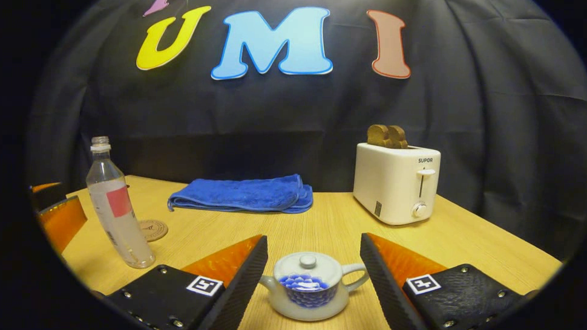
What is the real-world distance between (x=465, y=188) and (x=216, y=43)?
95.8 centimetres

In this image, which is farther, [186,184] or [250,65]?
[186,184]

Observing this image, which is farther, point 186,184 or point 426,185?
point 186,184

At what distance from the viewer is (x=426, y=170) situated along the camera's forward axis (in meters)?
0.278

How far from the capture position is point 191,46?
1.470 ft

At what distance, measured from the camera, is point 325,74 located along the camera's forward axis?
47.0 centimetres

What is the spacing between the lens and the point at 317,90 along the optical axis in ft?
1.575

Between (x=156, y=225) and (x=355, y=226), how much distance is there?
0.389m

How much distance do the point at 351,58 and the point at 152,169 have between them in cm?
78.2

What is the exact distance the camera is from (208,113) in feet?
1.643

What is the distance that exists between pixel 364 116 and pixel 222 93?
40.7 cm

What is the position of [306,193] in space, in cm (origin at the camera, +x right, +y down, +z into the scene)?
(3.2, 8.3, 48.3)

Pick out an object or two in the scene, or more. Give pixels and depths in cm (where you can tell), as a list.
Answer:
- coaster (153, 229)
- toaster (397, 183): 29.9 cm
- table (469, 245)
- teapot (309, 293): 11.7 cm
- lid (304, 263): 13.5 cm
- towel (239, 194): 43.9 cm

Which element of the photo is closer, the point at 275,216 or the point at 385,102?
the point at 275,216

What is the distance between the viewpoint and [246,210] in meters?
0.410

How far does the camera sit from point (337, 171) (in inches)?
21.16

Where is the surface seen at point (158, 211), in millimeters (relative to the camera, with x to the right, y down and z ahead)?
(-321, 127, 363)

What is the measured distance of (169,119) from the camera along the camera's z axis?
50.7cm
